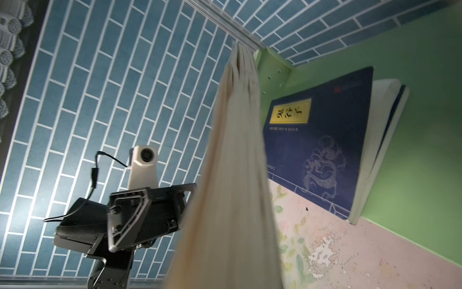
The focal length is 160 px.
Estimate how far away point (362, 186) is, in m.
0.152
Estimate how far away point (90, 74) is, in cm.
48.4
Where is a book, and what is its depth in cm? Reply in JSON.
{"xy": [329, 128], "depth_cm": 17.7}
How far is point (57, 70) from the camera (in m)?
0.459
